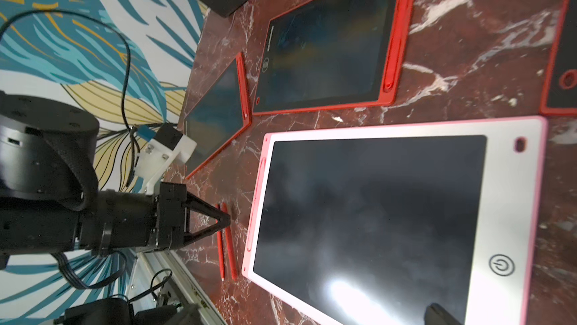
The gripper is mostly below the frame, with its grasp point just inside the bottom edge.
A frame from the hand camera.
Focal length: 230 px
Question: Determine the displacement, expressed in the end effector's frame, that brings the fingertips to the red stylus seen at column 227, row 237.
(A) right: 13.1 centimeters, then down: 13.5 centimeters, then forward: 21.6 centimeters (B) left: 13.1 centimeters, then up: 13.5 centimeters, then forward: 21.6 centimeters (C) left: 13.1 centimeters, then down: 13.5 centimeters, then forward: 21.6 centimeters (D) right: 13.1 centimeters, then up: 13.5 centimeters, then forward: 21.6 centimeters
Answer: C

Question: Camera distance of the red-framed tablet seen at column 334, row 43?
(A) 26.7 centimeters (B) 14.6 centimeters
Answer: A

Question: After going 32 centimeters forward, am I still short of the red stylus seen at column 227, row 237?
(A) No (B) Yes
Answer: A

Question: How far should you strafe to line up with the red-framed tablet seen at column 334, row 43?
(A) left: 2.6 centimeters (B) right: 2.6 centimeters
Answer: B

